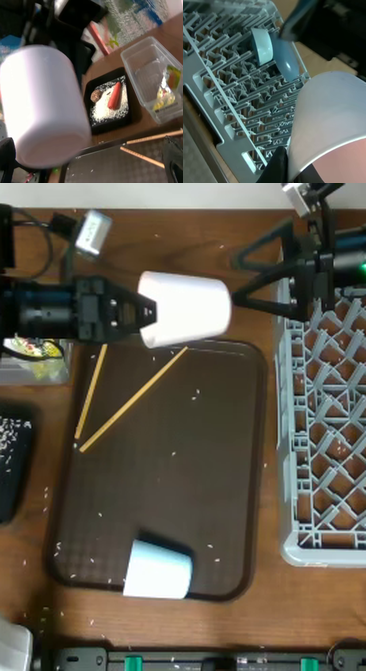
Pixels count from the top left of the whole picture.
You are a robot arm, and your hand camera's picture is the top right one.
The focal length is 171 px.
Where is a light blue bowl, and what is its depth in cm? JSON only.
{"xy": [263, 44], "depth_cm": 49.9}
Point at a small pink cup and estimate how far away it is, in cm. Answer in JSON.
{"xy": [357, 120], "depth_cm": 6.1}
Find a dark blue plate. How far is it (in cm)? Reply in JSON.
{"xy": [289, 59], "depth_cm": 59.9}
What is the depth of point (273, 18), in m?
0.677
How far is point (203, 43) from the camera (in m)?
0.360
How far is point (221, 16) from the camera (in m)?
0.510
